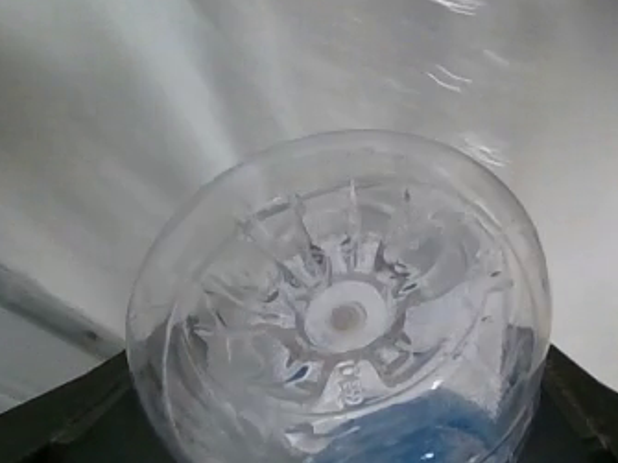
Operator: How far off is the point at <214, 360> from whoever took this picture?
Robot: It's roughly 14.1 cm from the lens.
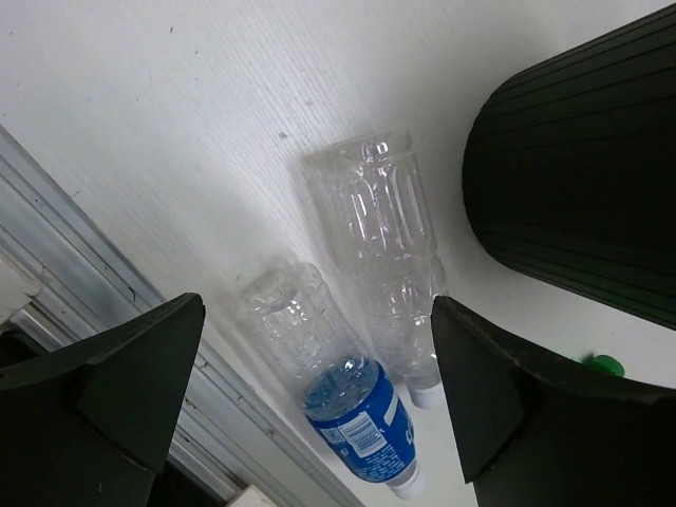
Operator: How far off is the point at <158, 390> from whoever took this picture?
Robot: It's roughly 11.5 cm from the lens.
